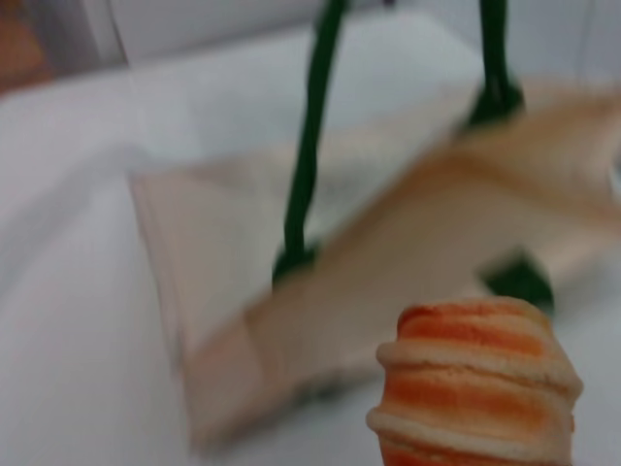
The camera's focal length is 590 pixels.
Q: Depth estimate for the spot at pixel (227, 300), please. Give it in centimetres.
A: 43.6cm
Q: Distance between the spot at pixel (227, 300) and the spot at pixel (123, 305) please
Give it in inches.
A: 3.3in
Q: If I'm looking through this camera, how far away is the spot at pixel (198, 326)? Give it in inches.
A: 16.5in
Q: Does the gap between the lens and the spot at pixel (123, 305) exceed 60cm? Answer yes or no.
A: no
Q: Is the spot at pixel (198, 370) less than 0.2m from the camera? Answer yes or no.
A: no
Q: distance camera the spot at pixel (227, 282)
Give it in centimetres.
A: 45.2cm
